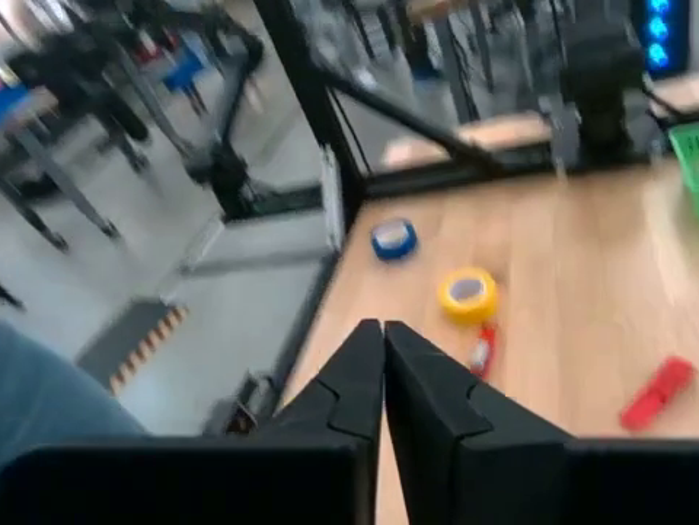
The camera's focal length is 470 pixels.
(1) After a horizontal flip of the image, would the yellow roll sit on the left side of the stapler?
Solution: no
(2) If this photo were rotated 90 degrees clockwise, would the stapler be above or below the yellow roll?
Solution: below
